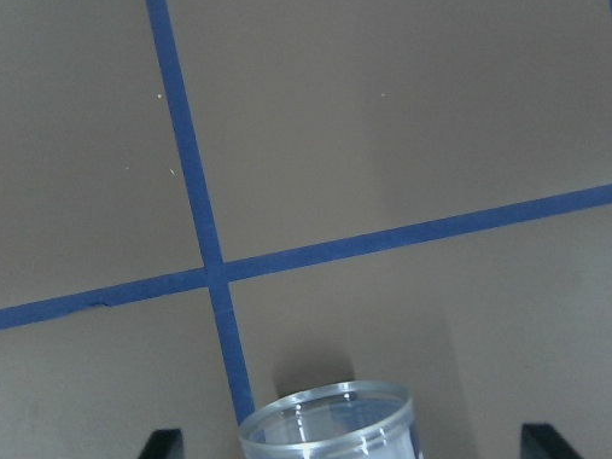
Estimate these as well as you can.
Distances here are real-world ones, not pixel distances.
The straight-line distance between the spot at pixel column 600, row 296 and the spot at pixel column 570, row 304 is 0.7 in.
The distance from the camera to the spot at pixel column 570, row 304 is 11.4 in.
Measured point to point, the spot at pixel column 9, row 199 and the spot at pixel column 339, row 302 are 6.7 in apart.
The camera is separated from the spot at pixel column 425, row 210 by 11.3 in.
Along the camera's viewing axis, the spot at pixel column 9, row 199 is 10.8 in out.
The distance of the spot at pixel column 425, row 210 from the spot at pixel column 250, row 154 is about 3.7 in.
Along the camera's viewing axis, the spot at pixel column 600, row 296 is 11.4 in out.
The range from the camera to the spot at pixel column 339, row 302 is 11.1 in.
